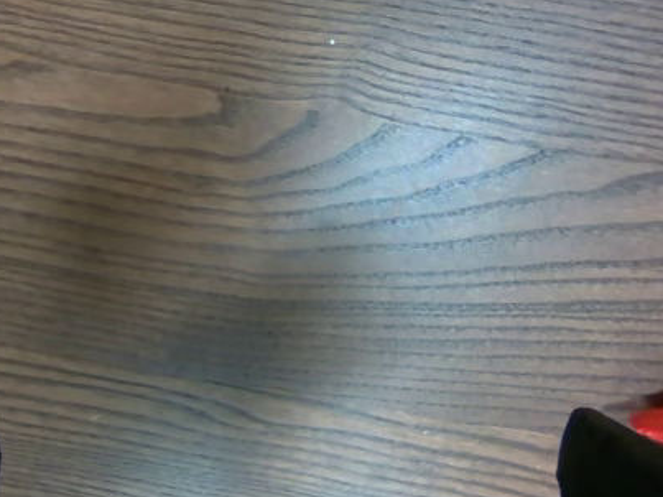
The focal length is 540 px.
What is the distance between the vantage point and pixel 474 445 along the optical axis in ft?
0.80

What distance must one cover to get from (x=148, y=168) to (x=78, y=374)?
9.5 cm

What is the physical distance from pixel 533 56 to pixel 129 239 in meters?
0.18

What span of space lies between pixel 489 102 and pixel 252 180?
0.10 m

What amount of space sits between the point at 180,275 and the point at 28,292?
6.6 cm

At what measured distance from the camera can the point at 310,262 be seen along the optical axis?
225 mm

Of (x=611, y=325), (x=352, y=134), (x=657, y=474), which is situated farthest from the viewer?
(x=611, y=325)

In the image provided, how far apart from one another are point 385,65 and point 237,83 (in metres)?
0.06

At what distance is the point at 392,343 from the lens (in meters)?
0.23

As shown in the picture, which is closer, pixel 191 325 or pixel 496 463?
pixel 191 325

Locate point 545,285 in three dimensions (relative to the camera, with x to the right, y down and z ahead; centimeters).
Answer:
(8.9, 1.6, 23.6)

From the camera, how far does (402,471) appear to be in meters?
0.24

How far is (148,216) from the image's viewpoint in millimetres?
216

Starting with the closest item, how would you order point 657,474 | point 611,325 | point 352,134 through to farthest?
1. point 657,474
2. point 352,134
3. point 611,325

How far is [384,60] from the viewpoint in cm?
21.8

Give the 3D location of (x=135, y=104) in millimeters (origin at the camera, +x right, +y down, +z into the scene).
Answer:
(-80, -59, 210)

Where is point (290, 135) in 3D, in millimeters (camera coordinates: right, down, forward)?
(-17, -46, 218)

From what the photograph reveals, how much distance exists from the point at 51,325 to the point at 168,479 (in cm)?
8.7

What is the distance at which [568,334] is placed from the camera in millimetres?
240

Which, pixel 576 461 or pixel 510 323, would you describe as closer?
pixel 576 461

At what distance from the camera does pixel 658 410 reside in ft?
0.81

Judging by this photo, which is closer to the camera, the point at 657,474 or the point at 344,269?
the point at 657,474

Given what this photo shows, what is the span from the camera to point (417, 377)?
9.31 inches
